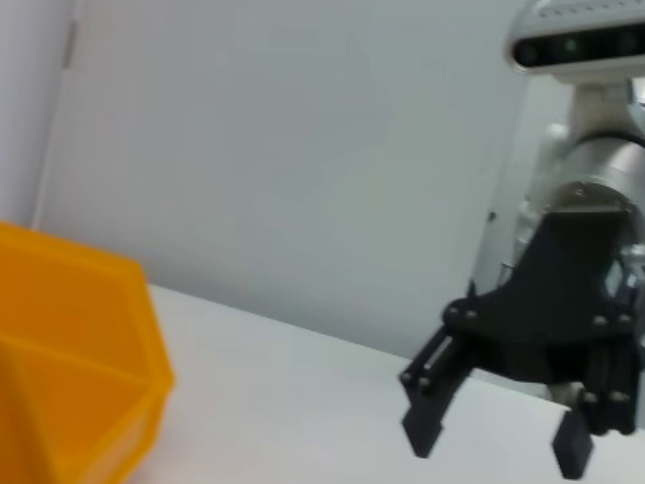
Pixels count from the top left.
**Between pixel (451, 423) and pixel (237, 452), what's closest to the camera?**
Should be pixel (237, 452).

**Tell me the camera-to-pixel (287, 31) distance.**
It's 84.0 cm away.

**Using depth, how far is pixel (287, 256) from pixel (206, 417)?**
It's about 25.6 cm.

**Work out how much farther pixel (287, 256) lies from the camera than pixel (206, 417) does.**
I'd say 23.0 cm.

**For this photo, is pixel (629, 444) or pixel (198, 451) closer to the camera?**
Pixel (198, 451) is nearer.

